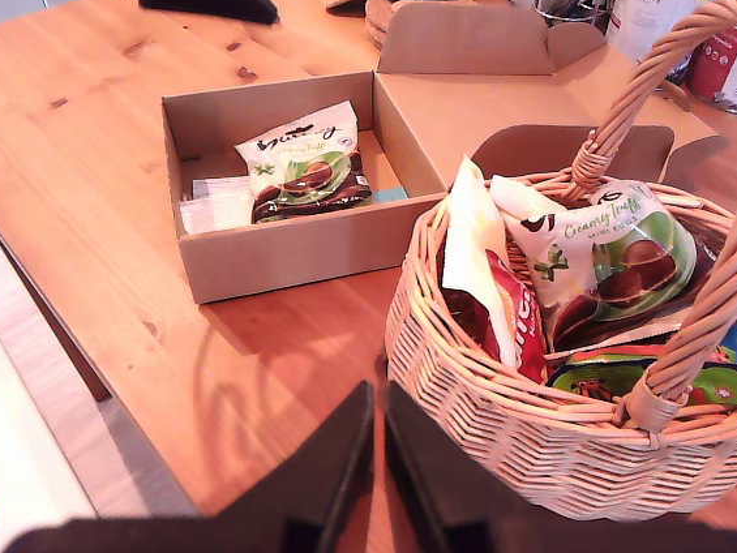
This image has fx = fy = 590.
Question: In this picture, how far from the camera is the surface at (354, 84) (inches)? A rough figure will do.
Answer: 22 inches

Question: In this picture, how far from the camera is the surface at (423, 328) (inches)? A rough figure will do.
Answer: 11 inches

Question: In this picture, how far from the camera is the surface at (401, 161) (inches)? A rough figure will do.
Answer: 21 inches

Question: In this picture, how far from the camera is the surface at (262, 185) (inches)? A rough figure will do.
Answer: 20 inches

Question: In this picture, how far from the camera is the surface at (256, 11) (inches)? A rough figure will do.
Answer: 15 inches

